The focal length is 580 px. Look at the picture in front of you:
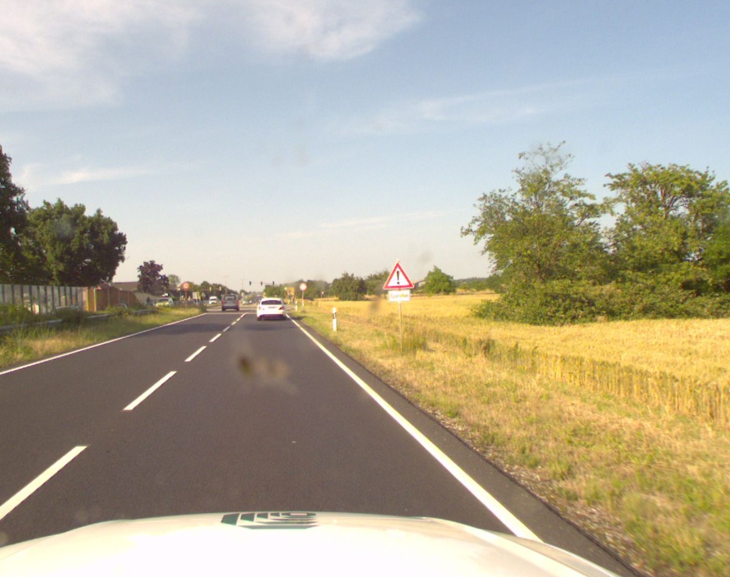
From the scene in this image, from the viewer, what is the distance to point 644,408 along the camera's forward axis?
9.47 metres

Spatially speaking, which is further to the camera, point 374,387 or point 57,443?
point 374,387

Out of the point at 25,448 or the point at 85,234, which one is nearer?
the point at 25,448

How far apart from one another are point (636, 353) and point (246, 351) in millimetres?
9661

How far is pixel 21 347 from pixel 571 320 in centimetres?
2198

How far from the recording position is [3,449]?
5.32 meters

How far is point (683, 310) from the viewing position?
28.1 m

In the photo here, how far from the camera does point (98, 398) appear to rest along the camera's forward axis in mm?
8289

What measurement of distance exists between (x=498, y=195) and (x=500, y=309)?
18.5 ft

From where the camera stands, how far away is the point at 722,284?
32.2m

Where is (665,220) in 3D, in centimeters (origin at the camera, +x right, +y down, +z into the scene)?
(1447, -334, 3226)

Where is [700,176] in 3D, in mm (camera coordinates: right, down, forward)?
(17252, -5862, 34741)

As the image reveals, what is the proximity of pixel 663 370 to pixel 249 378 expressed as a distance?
23.8 feet

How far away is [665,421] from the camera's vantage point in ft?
28.1

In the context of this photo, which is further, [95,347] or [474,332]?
[474,332]

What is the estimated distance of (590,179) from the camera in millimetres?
28998

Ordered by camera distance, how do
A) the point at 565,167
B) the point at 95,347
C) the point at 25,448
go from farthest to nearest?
1. the point at 565,167
2. the point at 95,347
3. the point at 25,448

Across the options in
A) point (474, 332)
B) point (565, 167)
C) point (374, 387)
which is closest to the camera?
point (374, 387)

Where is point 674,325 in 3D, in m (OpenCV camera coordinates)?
(10.50, 1.30, 22.70)

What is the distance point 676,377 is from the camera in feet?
35.5

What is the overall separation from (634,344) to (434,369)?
7.89 meters

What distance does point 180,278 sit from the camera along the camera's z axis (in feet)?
154

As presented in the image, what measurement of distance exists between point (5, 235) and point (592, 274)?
140ft
